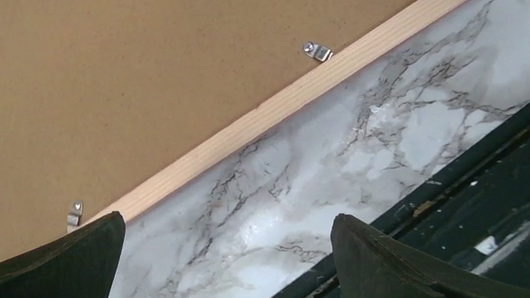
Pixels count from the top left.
Please say if the backing board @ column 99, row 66 is on the left or right of the tool. left
How far left or right of the fingertips is the small metal clip @ column 320, row 52 (mm)? No need to be exact. Spell it out. sixty-one millimetres to the right
remaining gripper advance to the backing board (mm)? No need to be exact. Spell it out. one hundred fifty-three millimetres
How much reach is still needed along the approach axis to get level with the small metal clip @ column 320, row 52 (mm)? No need to be exact. Spell it out. one hundred fifty-two millimetres
